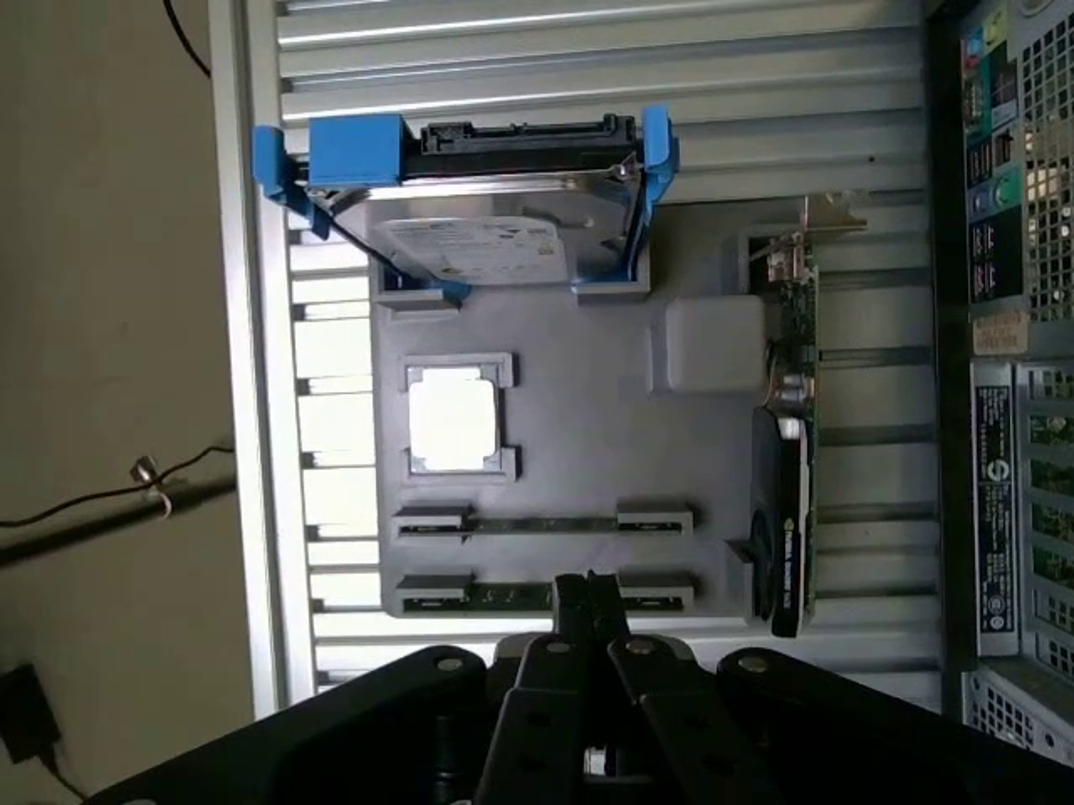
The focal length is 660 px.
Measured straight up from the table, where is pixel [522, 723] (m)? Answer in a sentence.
Pixel [522, 723] is 0.262 m above the table.
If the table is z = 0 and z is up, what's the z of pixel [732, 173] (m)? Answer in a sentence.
Relative to the table, the height of pixel [732, 173] is 0.000 m.
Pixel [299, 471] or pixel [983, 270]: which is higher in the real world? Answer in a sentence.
The one that's higher is pixel [983, 270].
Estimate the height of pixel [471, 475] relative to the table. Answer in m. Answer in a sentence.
Pixel [471, 475] is 0.018 m above the table.
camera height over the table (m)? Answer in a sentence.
The lens's height over the table is 0.344 m.
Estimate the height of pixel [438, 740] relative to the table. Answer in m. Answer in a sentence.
Measured up from the table, pixel [438, 740] is at 0.249 m.
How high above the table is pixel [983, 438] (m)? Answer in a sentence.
Relative to the table, the height of pixel [983, 438] is 0.018 m.
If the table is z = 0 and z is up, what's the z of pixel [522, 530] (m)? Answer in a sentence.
Pixel [522, 530] is 0.017 m above the table.
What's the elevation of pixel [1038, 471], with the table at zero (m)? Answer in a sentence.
Relative to the table, the height of pixel [1038, 471] is 0.033 m.
